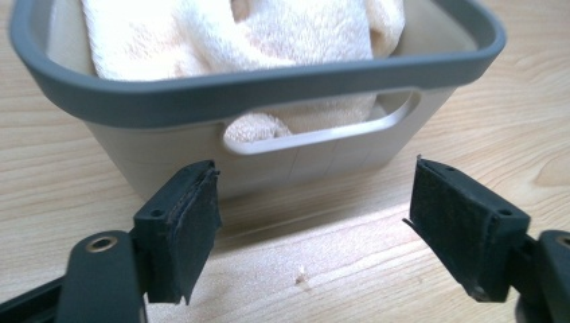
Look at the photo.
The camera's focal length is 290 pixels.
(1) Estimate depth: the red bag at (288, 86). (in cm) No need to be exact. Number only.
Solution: Not in view.
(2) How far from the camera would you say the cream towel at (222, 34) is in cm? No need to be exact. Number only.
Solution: 12
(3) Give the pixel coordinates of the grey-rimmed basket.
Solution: (256, 84)
